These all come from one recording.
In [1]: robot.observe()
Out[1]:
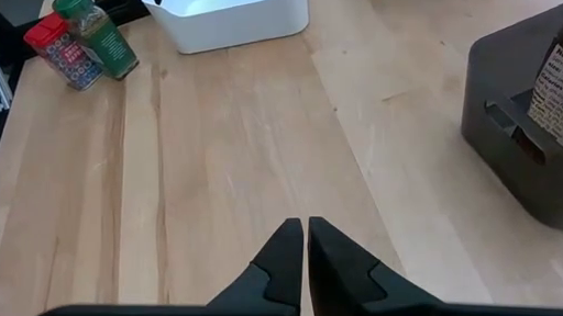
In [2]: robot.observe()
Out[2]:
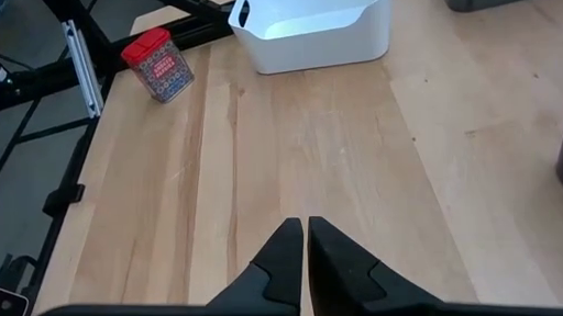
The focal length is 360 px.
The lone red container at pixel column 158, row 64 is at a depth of 49 cm.
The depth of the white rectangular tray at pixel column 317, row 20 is 54 cm.
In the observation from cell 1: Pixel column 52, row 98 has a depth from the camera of 49 cm.
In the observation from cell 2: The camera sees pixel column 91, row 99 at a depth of 56 cm.
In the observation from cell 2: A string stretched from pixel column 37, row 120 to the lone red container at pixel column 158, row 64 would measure 236 cm.
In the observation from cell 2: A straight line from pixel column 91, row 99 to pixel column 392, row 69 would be 45 cm long.
